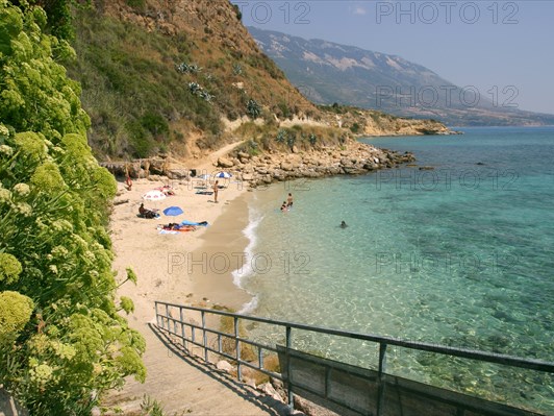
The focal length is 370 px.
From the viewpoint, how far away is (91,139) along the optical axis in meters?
31.4

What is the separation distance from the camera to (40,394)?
3.46 meters

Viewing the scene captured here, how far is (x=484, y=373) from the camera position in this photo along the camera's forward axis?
32.1 ft

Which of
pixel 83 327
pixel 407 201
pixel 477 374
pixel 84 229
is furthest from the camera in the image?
pixel 407 201

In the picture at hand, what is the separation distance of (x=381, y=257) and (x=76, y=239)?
1652cm

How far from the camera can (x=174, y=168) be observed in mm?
37272

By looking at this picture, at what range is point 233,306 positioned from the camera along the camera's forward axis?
13.4m

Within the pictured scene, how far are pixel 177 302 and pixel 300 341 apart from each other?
464 cm

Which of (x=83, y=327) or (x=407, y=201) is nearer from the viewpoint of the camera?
(x=83, y=327)

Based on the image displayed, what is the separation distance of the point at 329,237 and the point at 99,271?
18002 mm

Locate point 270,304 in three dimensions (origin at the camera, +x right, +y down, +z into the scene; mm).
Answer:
(-250, 3531, 13607)

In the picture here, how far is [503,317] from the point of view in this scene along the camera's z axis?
1291cm

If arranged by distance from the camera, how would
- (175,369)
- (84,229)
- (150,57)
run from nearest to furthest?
(84,229) < (175,369) < (150,57)

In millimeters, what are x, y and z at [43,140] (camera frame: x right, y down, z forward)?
(-2427, -703, 3826)

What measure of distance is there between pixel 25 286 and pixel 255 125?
167 feet

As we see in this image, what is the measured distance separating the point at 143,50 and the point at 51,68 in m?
51.7

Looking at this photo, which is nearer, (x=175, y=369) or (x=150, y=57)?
(x=175, y=369)

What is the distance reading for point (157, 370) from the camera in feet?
24.5

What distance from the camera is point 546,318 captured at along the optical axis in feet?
42.1

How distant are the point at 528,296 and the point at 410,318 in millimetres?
5389

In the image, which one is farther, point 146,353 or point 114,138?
point 114,138

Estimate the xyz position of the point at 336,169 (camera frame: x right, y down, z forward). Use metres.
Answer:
(7.73, -4.98, 48.41)

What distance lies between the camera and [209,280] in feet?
50.7
